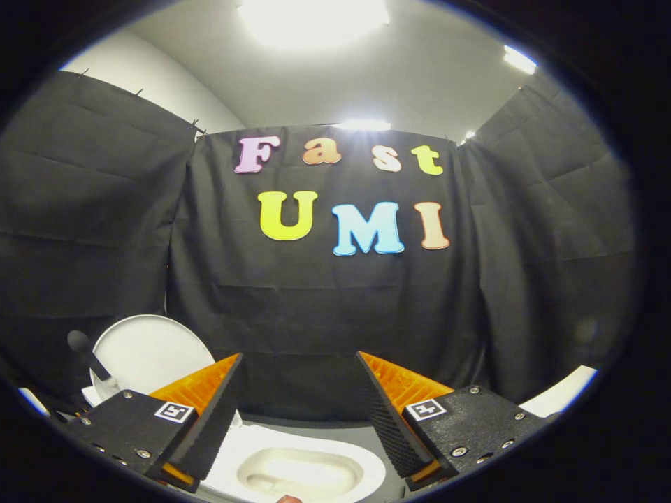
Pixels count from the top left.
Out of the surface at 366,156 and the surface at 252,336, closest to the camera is the surface at 252,336.
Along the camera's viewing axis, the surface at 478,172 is 1.132 m out.
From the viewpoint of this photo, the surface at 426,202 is 1.227 m away.
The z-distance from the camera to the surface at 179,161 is 1.117 m.
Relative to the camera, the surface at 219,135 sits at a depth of 1.305 m.
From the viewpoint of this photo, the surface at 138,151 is 0.788 m away.
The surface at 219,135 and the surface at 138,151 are 0.659 m apart.
